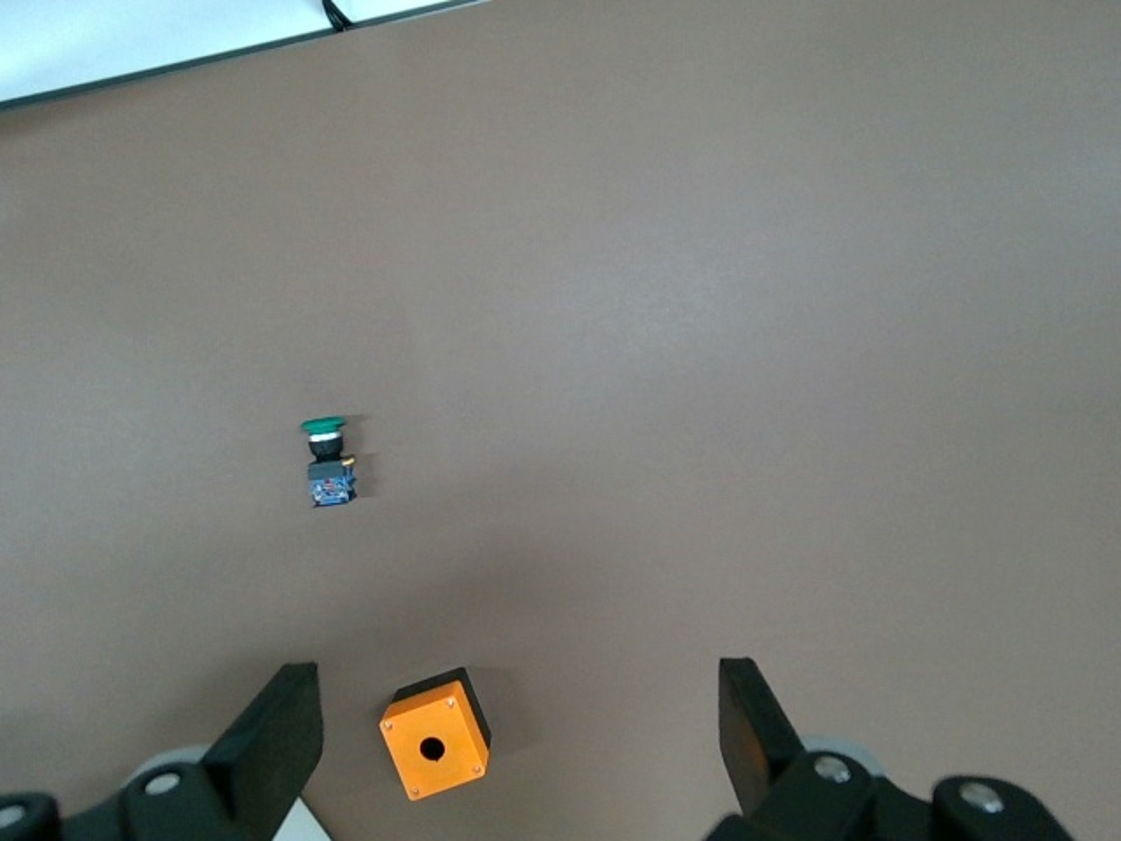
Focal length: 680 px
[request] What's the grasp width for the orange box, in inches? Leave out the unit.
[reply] 3.3
